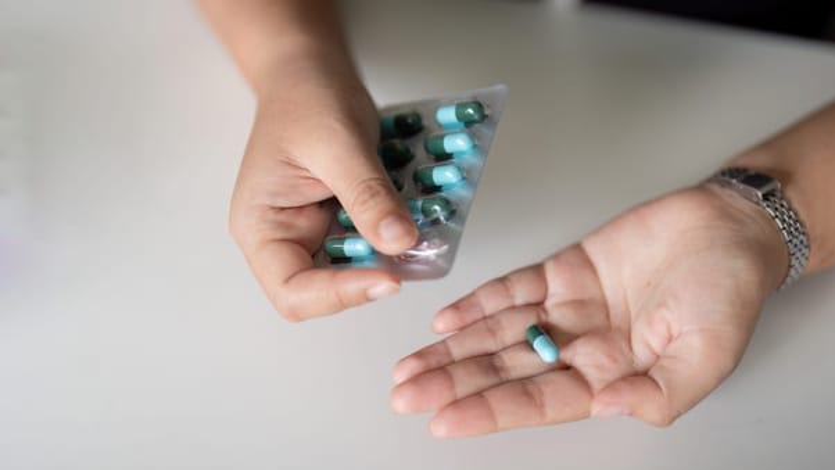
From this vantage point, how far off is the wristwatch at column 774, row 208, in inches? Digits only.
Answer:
19.6
